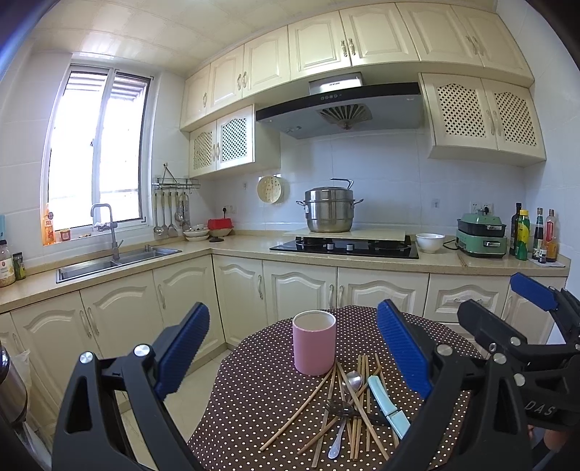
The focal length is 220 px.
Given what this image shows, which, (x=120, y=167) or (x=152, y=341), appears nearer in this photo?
(x=152, y=341)

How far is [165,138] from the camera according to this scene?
4.836 ft

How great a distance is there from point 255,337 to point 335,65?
128.8 centimetres

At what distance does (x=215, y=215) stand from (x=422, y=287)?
181.1cm

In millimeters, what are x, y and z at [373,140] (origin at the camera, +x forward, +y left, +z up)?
(1281, -533, 670)

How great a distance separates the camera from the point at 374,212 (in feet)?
4.481

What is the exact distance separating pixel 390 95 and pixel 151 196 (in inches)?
66.07

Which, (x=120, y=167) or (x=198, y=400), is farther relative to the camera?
(x=120, y=167)

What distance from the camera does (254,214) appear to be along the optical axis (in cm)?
183.8

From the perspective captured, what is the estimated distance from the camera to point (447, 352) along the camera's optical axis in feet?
0.217

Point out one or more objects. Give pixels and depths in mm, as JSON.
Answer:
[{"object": "steel spoon", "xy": [353, 382], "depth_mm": 325}, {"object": "dark fork", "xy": [337, 407], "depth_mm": 278}, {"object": "round table", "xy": [253, 380], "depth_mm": 360}, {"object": "hob", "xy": [344, 248], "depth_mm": 1083}]

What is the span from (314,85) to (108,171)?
1.528 meters

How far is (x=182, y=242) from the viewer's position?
1.594m

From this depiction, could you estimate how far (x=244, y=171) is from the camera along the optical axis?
170.3 cm

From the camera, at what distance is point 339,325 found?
55.6 centimetres

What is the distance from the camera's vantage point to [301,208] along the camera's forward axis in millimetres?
1619

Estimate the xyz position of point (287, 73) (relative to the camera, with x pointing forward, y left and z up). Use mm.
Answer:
(1041, 25, 998)

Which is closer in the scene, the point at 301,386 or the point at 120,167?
the point at 301,386
